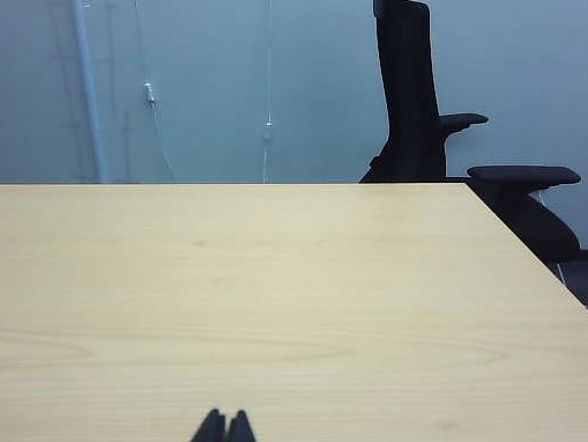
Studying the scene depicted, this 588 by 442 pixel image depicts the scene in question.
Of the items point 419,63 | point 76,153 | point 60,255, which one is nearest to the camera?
point 60,255

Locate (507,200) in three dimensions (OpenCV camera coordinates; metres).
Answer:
(0.482, -0.045, 1.204)

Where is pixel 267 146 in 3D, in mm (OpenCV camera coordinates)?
(-97, -273, 1924)

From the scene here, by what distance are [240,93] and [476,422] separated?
5.430ft

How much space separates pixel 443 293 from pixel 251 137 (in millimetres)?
1515

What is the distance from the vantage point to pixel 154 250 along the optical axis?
0.541 meters

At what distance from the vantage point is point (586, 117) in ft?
6.125

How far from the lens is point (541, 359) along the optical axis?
1.271 ft

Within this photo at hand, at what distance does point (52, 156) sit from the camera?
193.6 cm

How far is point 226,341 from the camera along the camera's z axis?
40.1 cm

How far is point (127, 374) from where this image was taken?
36.6 cm

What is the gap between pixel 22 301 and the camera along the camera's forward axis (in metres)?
0.450

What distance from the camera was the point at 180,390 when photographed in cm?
35.1

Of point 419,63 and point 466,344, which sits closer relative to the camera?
point 466,344

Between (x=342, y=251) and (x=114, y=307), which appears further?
(x=342, y=251)

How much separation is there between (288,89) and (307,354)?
5.131ft

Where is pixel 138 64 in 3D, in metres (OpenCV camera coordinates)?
(-0.538, -0.540, 1.811)

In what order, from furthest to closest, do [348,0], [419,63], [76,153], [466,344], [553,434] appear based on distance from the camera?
[76,153] → [348,0] → [419,63] → [466,344] → [553,434]

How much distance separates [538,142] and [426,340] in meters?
1.718

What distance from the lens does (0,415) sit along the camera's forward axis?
328 millimetres

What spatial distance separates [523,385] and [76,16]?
1822 millimetres

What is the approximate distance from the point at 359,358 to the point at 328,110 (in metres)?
1.567

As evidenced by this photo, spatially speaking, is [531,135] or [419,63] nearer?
[419,63]
